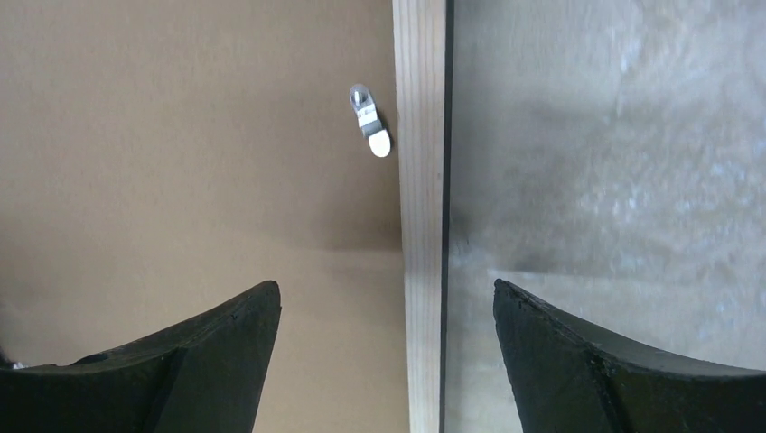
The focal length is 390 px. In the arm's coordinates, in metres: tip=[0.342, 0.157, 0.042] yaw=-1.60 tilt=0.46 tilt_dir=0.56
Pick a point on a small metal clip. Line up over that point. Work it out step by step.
Small metal clip: at (362, 103)
Where the gripper would land: (401, 258)
Error right in the image ≈ -0.015 m
Error up in the image ≈ 0.066 m
Image right, in the arm's axes = (cos(yaw), sin(yaw)) = (cos(-1.60), sin(-1.60)) = (-0.029, -1.000)
Image up, in the arm's axes = (-sin(yaw), cos(yaw)) = (1.000, -0.029)
Move = error right * image right + error up * image up = -0.015 * (-0.029, -1.000) + 0.066 * (1.000, -0.029) = (0.066, 0.013) m
New position = tip + move = (0.342, 0.157) + (0.066, 0.013) = (0.408, 0.170) m
Distance to move = sqrt(0.066^2 + 0.013^2) = 0.067 m
Lined up before moving (within 0.02 m)? 0.067 >= 0.02, so no
